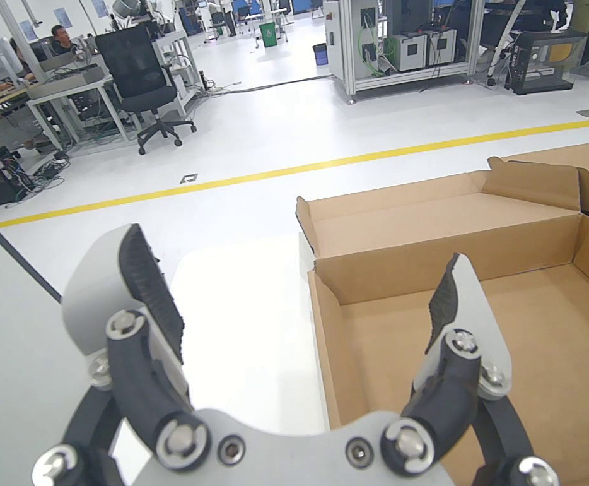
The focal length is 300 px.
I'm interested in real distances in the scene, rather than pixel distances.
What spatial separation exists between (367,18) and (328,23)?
1.496 ft

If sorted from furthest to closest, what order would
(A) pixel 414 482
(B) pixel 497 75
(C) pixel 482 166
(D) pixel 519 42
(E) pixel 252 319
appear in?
(B) pixel 497 75, (D) pixel 519 42, (C) pixel 482 166, (E) pixel 252 319, (A) pixel 414 482

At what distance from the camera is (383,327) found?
0.33 m

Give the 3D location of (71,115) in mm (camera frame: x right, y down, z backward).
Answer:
(-2786, -1595, -3623)

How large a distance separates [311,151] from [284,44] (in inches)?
158.68

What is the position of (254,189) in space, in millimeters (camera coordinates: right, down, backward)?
(-276, -369, -2091)

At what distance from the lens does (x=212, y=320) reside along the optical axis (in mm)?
392

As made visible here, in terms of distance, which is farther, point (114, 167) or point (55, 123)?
point (55, 123)

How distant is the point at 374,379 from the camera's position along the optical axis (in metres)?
0.29

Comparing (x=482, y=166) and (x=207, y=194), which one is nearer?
(x=482, y=166)

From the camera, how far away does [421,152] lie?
6.812ft

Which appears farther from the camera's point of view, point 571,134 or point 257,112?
point 257,112

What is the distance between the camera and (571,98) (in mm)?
2330

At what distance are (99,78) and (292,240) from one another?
3667 mm

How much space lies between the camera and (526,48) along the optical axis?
2.40m

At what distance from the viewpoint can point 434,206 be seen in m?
0.46

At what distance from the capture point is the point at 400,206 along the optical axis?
0.50 meters

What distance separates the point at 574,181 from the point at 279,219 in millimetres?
1525

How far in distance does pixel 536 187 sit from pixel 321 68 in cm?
421.2

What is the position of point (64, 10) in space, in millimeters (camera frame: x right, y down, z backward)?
(-3130, -3159, -3792)

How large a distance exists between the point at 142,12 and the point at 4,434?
436.1cm

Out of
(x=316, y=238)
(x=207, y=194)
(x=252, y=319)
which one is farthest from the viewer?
(x=207, y=194)

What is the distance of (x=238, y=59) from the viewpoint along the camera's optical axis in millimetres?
5015
